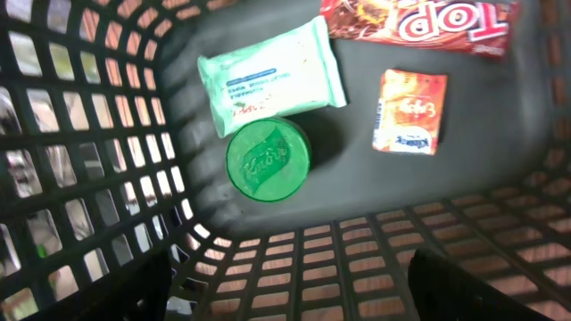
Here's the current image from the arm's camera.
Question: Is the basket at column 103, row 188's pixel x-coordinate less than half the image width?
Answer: yes

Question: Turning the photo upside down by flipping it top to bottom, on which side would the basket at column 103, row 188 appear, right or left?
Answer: left

